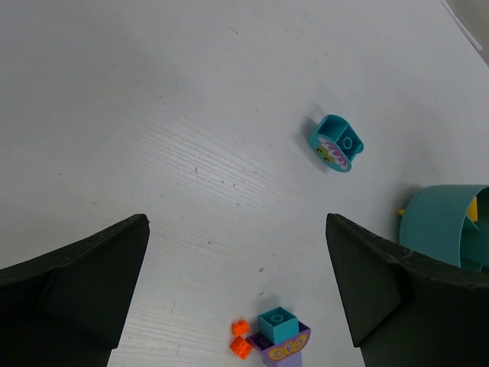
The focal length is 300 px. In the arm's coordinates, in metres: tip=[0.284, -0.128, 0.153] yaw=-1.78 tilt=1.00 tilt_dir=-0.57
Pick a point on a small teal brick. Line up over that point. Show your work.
Small teal brick: at (277, 324)
Going straight down, the gripper lands at: (164, 207)
Error right in the picture: about 0.112 m
Error up in the picture: about -0.123 m
Picture right, in the arm's axes = (cos(yaw), sin(yaw)) = (cos(-1.78), sin(-1.78)) = (-0.208, -0.978)
Picture up, in the arm's axes = (-sin(yaw), cos(yaw)) = (0.978, -0.208)
Move = error right * picture right + error up * picture up = 0.112 * (-0.208, -0.978) + (-0.123) * (0.978, -0.208) = (-0.144, -0.084) m
Target = tip + move = (0.284, -0.128) + (-0.144, -0.084) = (0.140, -0.212) m
Distance to move = sqrt((-0.144)^2 + (-0.084)^2) = 0.167 m
Lined up before the move (within 0.02 m)? 0.167 >= 0.02, so no
